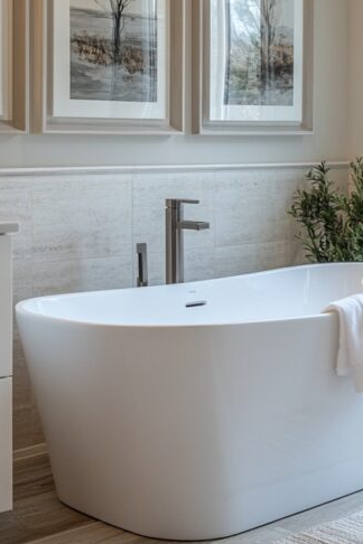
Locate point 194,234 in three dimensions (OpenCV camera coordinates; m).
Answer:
(0.05, -0.15, 3.94)

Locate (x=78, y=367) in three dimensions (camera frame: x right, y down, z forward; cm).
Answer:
(-27, 25, 270)

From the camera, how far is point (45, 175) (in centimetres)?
346

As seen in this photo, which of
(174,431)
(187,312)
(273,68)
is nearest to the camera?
(174,431)

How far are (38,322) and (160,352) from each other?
39cm

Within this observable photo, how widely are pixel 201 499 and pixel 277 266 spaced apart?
1784mm

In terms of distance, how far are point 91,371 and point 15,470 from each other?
0.82m

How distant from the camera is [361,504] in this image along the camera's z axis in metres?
3.02

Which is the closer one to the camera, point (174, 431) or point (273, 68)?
point (174, 431)

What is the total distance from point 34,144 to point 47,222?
27 centimetres

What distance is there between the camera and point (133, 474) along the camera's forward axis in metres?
2.72

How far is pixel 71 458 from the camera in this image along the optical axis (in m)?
2.90

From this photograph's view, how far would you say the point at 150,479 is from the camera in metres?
2.69

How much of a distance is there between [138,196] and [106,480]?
49.8 inches

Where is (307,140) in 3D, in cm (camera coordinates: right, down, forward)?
(55, -58, 446)

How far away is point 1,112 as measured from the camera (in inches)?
131

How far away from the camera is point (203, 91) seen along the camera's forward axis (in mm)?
3927

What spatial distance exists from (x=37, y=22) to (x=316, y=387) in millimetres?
1537

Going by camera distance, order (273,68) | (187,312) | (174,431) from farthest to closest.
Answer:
(273,68) → (187,312) → (174,431)

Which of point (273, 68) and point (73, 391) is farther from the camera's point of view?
point (273, 68)

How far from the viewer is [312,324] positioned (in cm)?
278

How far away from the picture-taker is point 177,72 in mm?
3836
